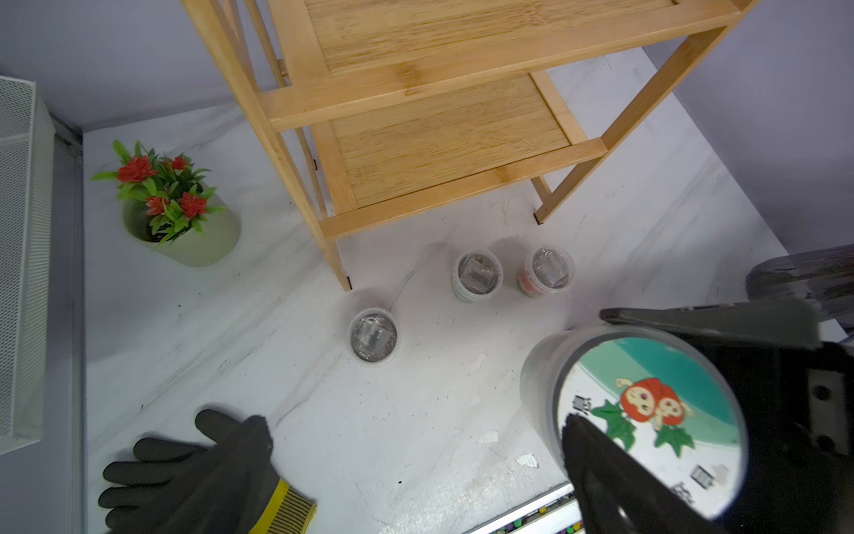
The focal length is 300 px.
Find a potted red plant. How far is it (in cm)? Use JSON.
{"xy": [176, 216], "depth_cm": 34.7}
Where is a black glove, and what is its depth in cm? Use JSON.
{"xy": [194, 488], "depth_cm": 6.4}
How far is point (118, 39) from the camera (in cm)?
44.2
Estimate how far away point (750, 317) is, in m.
0.137
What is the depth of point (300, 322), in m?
0.435
